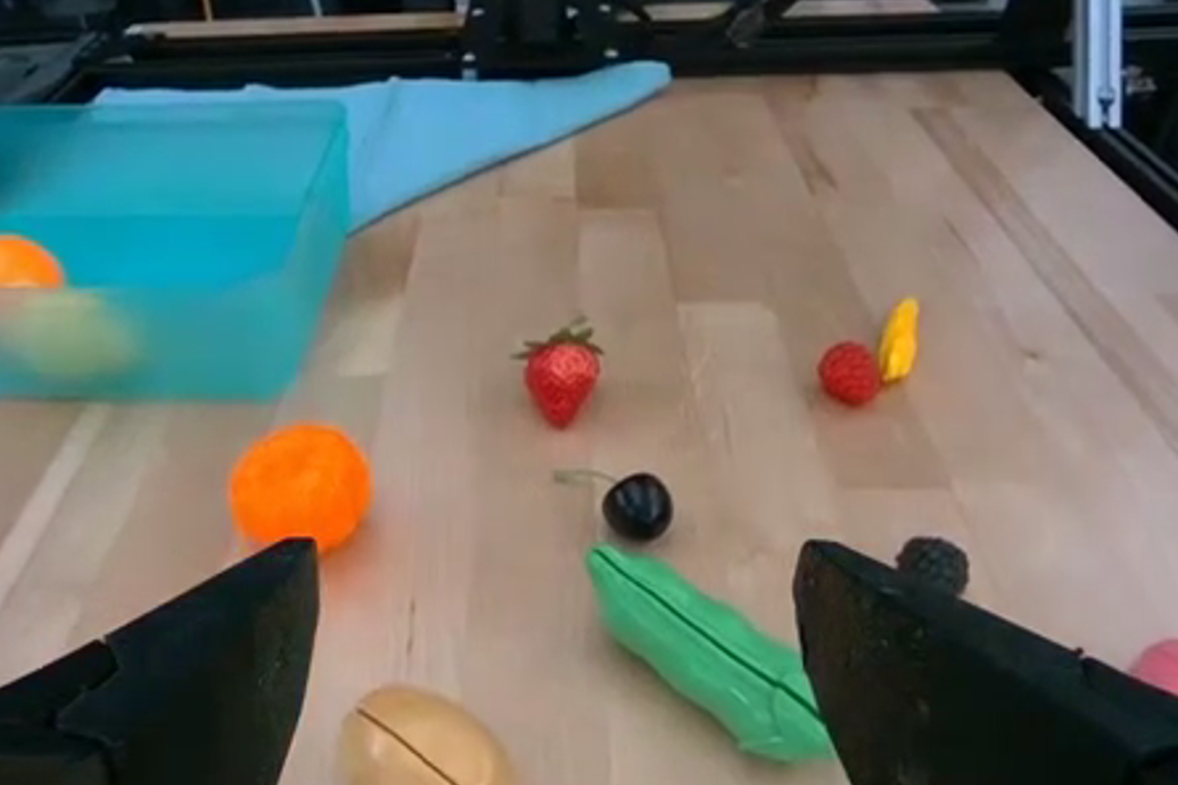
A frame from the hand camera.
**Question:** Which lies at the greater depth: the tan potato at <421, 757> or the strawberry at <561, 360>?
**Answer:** strawberry

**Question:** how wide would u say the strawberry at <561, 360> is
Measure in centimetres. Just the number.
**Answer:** 3.2

